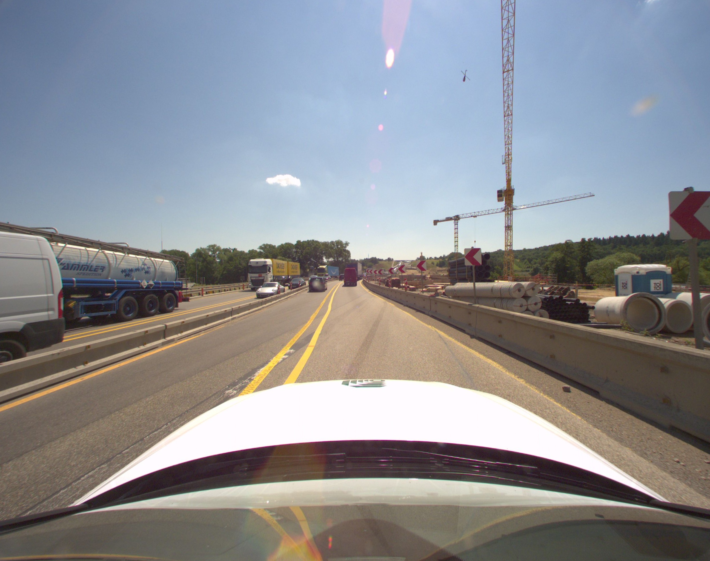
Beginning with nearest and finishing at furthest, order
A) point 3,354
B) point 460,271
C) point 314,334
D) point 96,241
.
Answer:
point 3,354, point 314,334, point 96,241, point 460,271

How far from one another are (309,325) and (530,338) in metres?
6.35

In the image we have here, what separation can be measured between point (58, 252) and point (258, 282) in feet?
93.7

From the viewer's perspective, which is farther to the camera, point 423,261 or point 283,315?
point 423,261

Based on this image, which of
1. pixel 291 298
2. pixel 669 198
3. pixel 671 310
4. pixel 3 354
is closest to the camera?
pixel 669 198

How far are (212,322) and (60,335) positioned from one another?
13.2ft

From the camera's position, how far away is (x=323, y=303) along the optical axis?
17063 millimetres

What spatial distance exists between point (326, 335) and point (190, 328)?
13.7 ft

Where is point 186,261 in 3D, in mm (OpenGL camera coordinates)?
(-10080, 1003, -15428)

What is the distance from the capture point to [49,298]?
16.5ft

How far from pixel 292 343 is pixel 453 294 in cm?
745

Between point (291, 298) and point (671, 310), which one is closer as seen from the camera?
point (671, 310)

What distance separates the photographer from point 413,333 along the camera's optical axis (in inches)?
291

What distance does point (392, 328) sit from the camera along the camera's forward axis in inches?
321

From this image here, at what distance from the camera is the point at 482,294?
30.8ft

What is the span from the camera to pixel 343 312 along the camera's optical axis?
39.9 feet

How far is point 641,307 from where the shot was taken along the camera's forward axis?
9038mm

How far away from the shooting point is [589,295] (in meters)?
27.0

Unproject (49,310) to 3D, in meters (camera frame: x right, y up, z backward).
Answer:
(-5.89, -0.59, -5.04)

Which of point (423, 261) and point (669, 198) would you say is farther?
point (423, 261)

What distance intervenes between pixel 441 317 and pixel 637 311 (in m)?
6.76

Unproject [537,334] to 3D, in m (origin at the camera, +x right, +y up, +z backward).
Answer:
(3.06, -0.95, -4.58)

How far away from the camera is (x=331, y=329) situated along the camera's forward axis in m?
8.20
